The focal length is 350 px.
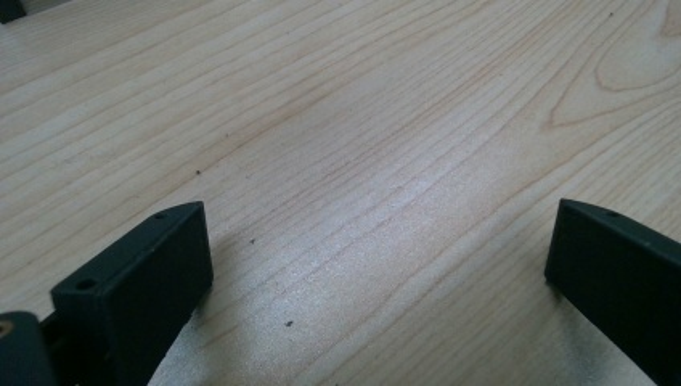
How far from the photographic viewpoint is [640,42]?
134 mm

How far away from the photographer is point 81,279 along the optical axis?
5.3cm

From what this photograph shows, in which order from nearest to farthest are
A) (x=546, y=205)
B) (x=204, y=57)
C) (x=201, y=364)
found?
(x=201, y=364)
(x=546, y=205)
(x=204, y=57)

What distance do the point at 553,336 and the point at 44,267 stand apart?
13.4 cm

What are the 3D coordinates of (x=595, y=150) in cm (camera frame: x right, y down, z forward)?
(8.2, -1.4, 11.2)

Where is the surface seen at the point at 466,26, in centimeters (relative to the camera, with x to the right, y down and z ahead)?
(5.0, -6.6, 13.7)

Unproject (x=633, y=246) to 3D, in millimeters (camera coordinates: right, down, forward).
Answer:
(55, 10, 65)

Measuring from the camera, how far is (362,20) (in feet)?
0.45

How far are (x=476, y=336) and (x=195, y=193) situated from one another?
8.6 cm

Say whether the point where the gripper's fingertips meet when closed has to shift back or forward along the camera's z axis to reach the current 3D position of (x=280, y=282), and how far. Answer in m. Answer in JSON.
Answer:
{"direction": "back", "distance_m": 0.022}

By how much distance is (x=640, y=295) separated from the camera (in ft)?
0.21

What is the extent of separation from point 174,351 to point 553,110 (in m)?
0.13

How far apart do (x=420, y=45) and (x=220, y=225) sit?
0.319ft

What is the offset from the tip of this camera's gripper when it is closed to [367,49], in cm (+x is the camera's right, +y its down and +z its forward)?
(0.0, -6.2, 1.7)

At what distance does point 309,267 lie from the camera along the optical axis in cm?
9.4

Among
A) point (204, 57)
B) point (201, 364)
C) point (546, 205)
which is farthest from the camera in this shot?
point (204, 57)

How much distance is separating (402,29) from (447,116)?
0.145 ft

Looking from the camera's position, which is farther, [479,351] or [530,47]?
[530,47]

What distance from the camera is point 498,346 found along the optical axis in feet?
0.28

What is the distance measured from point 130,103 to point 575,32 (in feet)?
0.55

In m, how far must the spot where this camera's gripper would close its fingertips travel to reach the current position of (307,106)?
0.04

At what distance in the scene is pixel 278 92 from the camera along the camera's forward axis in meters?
0.12

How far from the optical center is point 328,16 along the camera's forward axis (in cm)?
13.8

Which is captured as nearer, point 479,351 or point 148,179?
point 479,351

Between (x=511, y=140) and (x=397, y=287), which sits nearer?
(x=397, y=287)

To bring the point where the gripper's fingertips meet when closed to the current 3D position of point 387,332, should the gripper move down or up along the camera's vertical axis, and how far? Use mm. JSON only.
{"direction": "down", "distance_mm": 27}

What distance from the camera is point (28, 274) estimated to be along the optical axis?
92 mm
